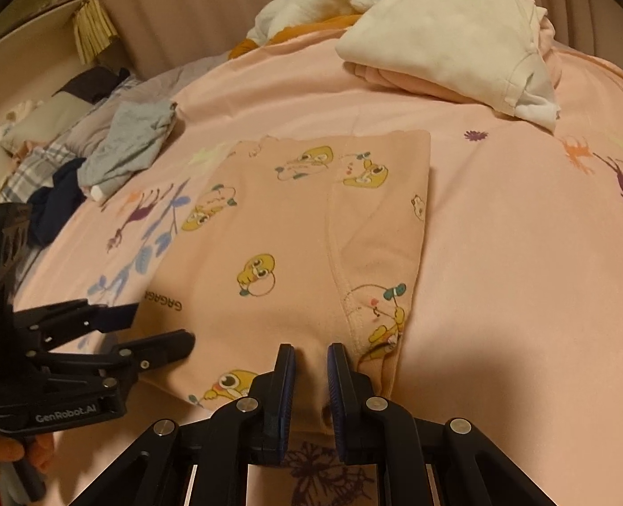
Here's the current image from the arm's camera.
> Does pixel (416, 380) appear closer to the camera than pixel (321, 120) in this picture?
yes
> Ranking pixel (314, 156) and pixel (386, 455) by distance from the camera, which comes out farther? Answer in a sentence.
Pixel (314, 156) is further.
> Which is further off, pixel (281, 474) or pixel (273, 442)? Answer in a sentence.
That would be pixel (281, 474).
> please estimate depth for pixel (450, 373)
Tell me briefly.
Looks like 10.1 cm.
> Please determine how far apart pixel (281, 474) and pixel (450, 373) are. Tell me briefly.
Close to 8.8 cm.
